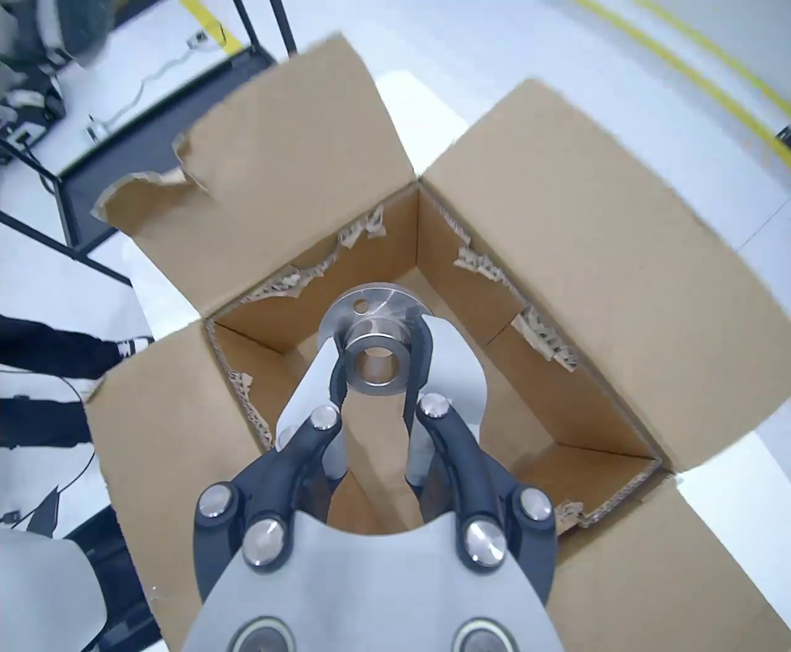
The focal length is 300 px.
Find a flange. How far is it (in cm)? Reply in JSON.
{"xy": [364, 305], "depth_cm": 12.7}
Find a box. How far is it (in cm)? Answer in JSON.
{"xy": [557, 204], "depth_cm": 24.1}
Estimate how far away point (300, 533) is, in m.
0.060
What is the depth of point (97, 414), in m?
0.229
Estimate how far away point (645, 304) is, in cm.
21.4
